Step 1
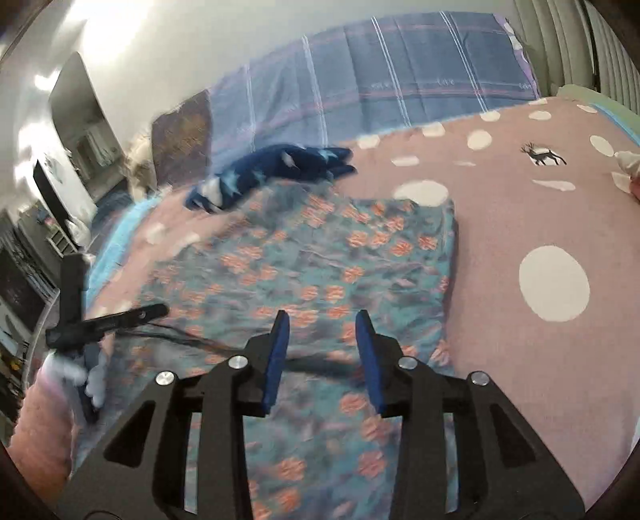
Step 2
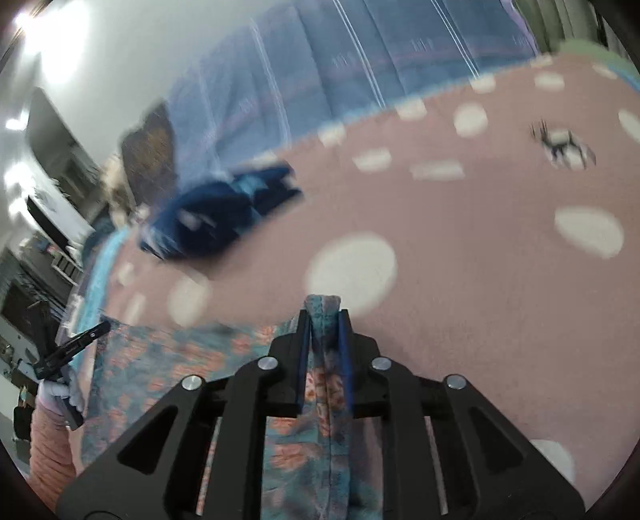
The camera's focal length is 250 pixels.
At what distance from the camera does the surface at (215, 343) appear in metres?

Depth: 0.184 meters.

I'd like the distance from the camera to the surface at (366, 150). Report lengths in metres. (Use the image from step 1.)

Roughly 0.638 meters.

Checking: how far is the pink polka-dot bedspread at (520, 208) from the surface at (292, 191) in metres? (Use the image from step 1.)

About 0.289 meters.

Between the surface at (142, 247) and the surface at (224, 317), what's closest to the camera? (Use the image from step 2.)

The surface at (224, 317), it seems.

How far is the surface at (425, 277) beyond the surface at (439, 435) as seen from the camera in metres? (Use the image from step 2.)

The surface at (425, 277) is farther by 0.092 meters.

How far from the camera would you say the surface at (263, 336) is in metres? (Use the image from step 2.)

It's roughly 0.169 meters from the lens.

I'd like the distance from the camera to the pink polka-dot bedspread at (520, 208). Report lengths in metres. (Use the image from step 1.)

The pink polka-dot bedspread at (520, 208) sits about 0.185 meters away.

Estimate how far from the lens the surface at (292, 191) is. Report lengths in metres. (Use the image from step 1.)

Its depth is about 0.337 meters.

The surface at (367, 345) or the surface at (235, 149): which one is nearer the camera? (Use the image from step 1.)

Should be the surface at (367, 345).

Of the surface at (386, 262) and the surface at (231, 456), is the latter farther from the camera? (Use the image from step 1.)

Nope

